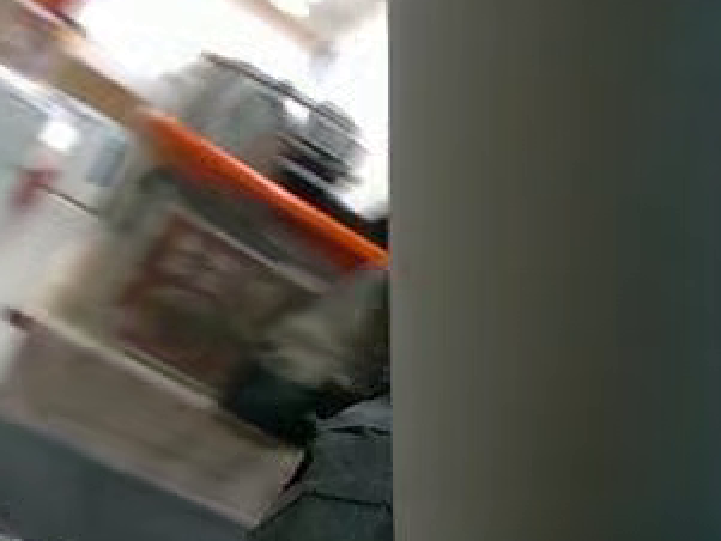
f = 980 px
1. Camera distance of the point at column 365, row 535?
Its depth is about 6.7 cm.
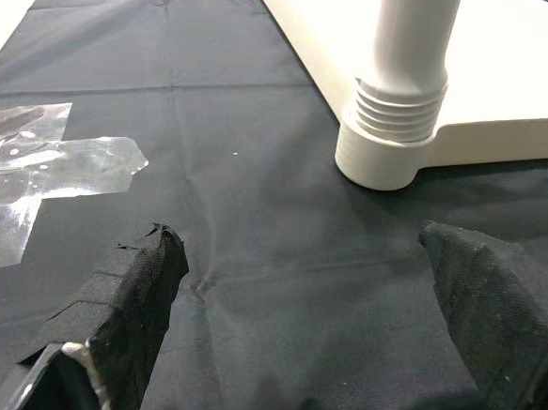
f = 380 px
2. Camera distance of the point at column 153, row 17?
Its depth is about 40.2 cm.
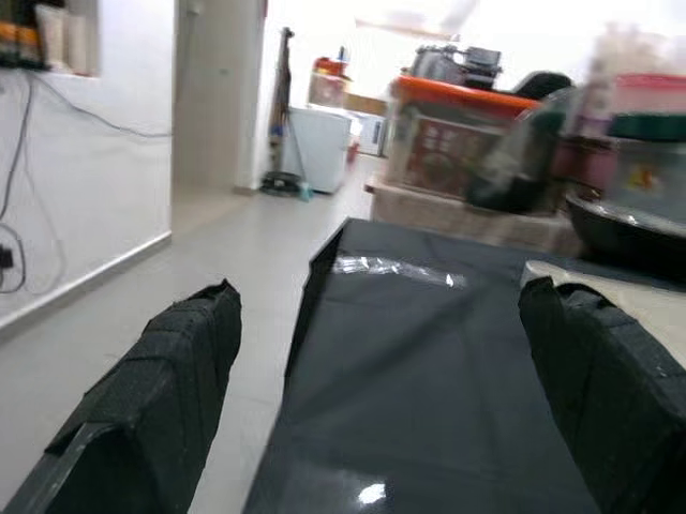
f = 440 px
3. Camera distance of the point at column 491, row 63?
Its depth is about 110.4 cm.
